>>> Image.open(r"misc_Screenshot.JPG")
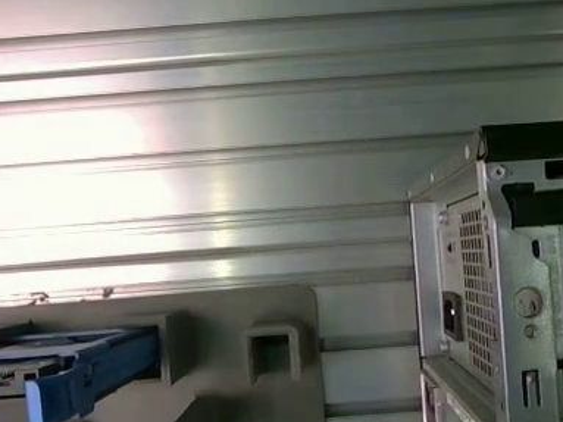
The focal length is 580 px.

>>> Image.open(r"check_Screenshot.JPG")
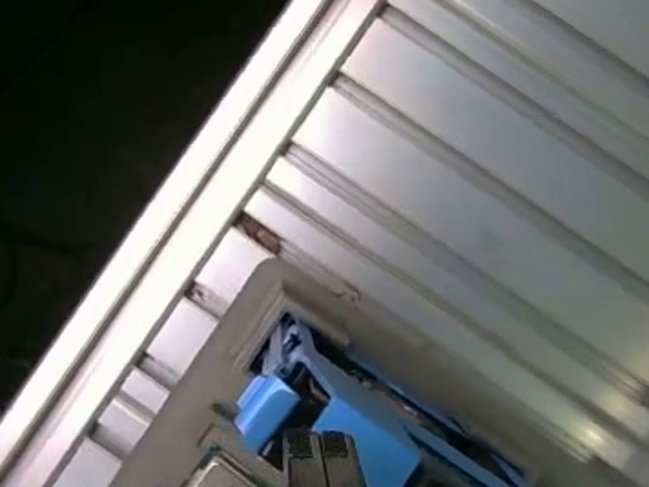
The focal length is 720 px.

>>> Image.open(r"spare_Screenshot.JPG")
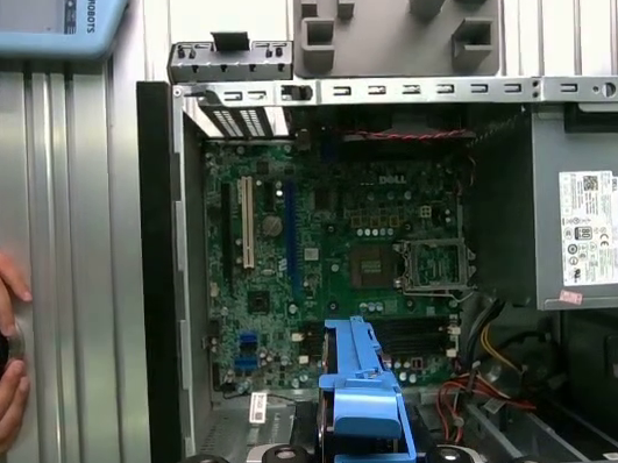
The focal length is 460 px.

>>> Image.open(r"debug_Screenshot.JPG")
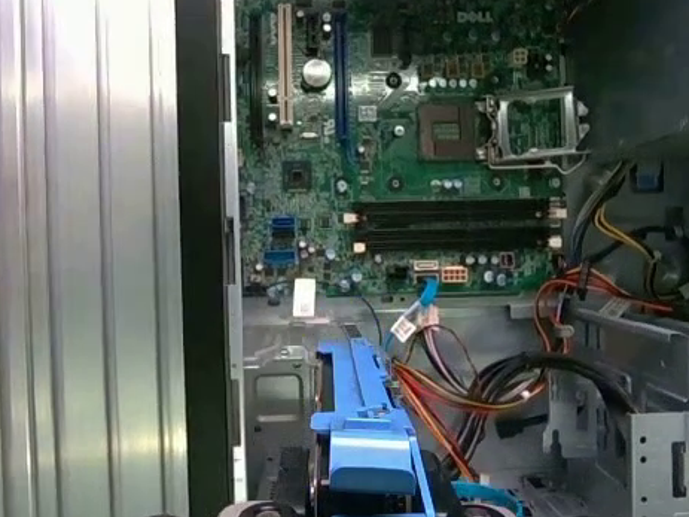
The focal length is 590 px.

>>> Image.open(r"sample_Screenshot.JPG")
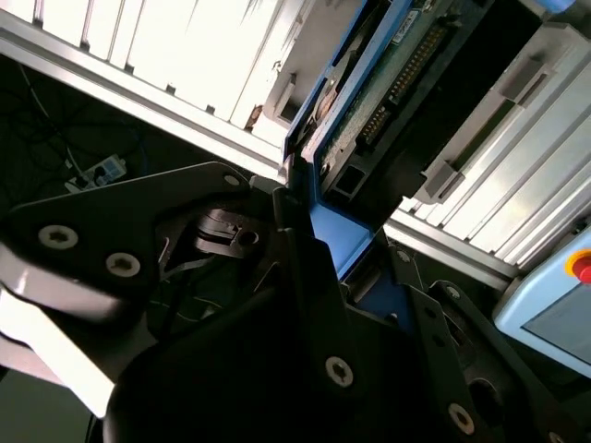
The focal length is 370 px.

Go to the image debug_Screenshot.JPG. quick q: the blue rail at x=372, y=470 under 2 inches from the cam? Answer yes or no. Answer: No
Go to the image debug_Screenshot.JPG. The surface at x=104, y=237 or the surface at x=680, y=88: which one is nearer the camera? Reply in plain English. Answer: The surface at x=680, y=88 is nearer the lens.
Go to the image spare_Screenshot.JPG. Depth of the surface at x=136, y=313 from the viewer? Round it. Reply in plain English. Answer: Roughly 18 inches.
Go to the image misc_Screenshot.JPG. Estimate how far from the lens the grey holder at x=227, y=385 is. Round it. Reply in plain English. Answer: That's 14 inches.
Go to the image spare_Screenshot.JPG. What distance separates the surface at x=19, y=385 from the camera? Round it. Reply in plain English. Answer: Maybe 18 inches.
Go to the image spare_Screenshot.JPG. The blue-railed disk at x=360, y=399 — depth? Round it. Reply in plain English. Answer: I'd say 5 inches.
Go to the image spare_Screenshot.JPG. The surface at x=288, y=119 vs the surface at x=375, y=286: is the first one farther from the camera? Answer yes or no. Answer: No
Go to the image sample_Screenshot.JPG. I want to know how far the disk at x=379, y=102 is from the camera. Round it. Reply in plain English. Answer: 5 inches from the camera.
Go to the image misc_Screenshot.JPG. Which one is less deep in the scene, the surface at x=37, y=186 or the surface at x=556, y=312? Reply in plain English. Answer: Going with the surface at x=556, y=312.
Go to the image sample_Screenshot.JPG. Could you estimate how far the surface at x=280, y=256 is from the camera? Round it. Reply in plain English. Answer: Approximately 4 inches.
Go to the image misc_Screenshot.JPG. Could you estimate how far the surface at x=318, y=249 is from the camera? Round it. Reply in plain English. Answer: About 14 inches.
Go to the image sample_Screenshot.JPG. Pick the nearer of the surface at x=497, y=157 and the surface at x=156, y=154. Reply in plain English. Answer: Should be the surface at x=497, y=157.
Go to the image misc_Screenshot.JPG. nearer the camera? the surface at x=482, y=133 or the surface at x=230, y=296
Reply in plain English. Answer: The surface at x=482, y=133 is closest.
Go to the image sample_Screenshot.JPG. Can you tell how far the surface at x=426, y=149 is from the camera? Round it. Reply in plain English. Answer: About 5 inches from the camera.
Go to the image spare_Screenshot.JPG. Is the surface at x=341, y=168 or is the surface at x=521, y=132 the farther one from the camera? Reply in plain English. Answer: Farther: the surface at x=341, y=168
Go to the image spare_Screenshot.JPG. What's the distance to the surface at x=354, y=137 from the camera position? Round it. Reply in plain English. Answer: The depth is 12 inches.
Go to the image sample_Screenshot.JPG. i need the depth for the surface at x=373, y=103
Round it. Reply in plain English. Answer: Somewhere near 5 inches.
